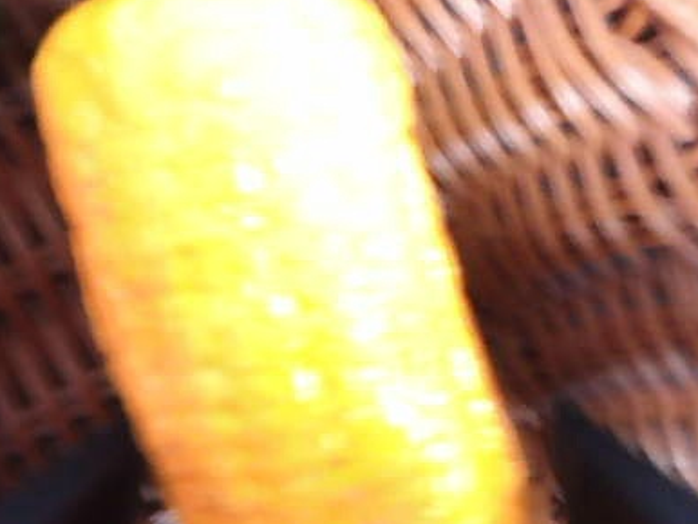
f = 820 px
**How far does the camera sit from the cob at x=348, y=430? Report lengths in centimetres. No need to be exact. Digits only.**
9

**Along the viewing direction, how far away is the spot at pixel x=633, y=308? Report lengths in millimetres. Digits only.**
121

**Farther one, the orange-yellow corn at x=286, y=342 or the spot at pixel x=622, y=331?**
spot at pixel x=622, y=331

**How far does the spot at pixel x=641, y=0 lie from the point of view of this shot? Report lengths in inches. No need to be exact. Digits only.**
4

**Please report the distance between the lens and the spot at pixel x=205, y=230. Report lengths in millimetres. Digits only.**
89

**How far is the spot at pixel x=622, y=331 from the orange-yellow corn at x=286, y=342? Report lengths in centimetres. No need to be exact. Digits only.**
6

